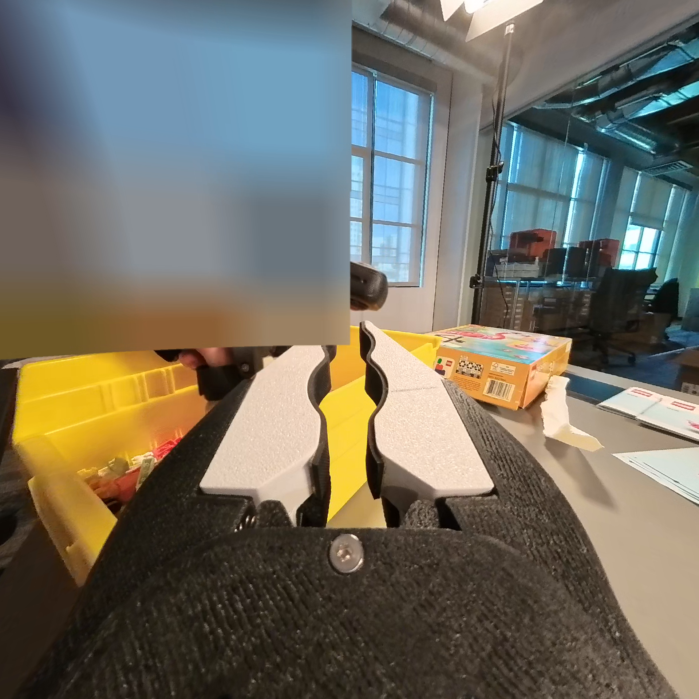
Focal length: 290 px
depth order the point at x=311, y=655 vs the point at x=118, y=393 - farther: point at x=118, y=393
the point at x=604, y=255 depth estimate (inches): 173.1
depth to the point at x=637, y=289 (inches): 115.9
distance camera to the point at x=402, y=486 (inches): 2.7
the point at x=680, y=430 distance from viewpoint (inches): 12.7
distance camera to the point at x=592, y=218 (inches): 193.7
